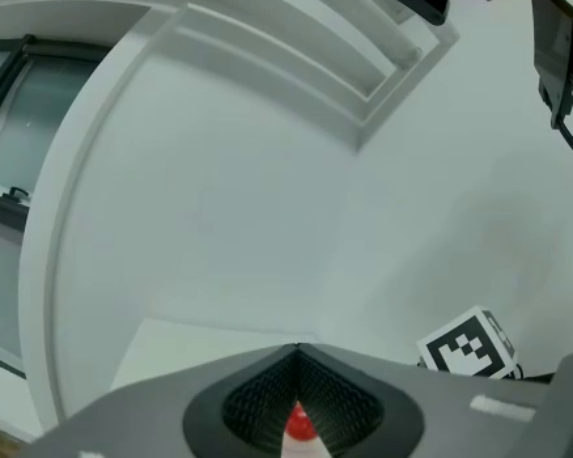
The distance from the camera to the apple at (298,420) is 21 cm.
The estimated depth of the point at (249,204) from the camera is 65 cm.
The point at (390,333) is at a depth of 48 cm.
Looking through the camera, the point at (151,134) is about 53 cm away.
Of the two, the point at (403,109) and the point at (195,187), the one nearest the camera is the point at (195,187).
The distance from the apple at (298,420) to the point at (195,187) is 63 cm.
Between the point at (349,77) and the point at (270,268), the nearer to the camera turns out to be the point at (270,268).
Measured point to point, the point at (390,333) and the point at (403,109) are 87 cm apart.
